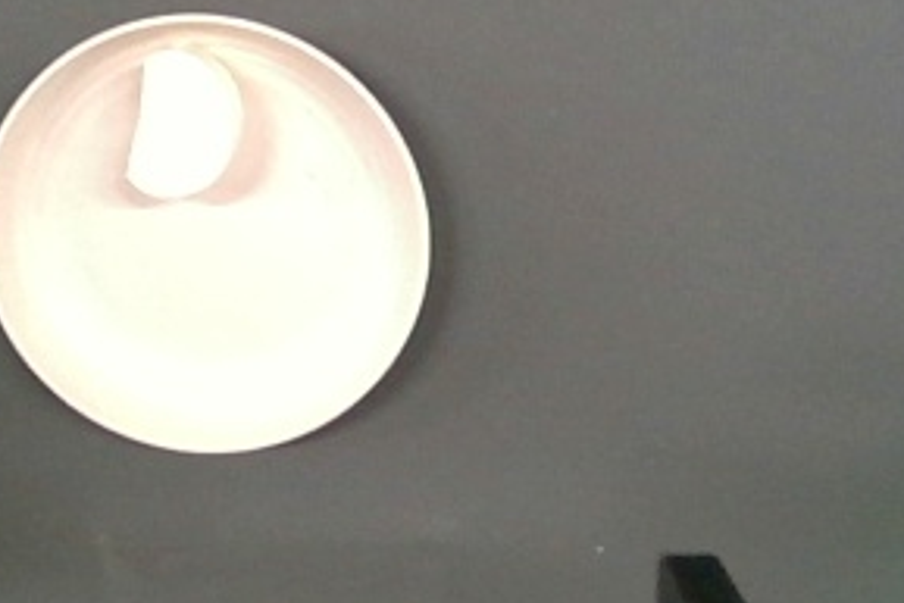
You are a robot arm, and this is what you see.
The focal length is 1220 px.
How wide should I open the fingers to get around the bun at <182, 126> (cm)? 4.2 centimetres
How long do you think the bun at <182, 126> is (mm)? 63 millimetres
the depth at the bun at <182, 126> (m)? 0.493 metres
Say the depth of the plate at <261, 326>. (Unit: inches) 21.8 inches
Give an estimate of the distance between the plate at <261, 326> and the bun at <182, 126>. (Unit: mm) 111 millimetres
